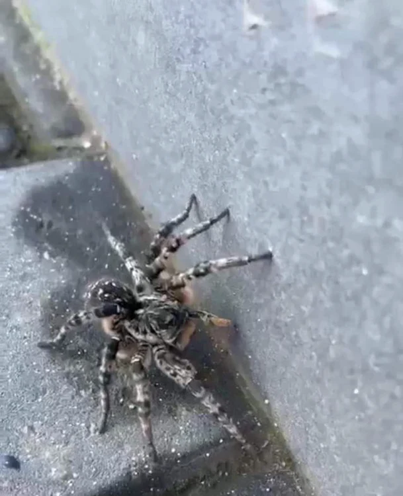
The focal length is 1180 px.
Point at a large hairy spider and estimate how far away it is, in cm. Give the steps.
Pixel: (153, 321)
Edge pixels: (151, 460), (192, 194)
Apparent span = √((192 − 151)² + (460 − 194)²) = 269 px
True span ≈ 6.6 cm
Distance from the camera = focal length × true span ÷ apparent span = 1180 × 6.6 ÷ 269 = 29.0 cm
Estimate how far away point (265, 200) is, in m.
0.247
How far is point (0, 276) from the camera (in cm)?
30.8
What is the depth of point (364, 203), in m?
0.213
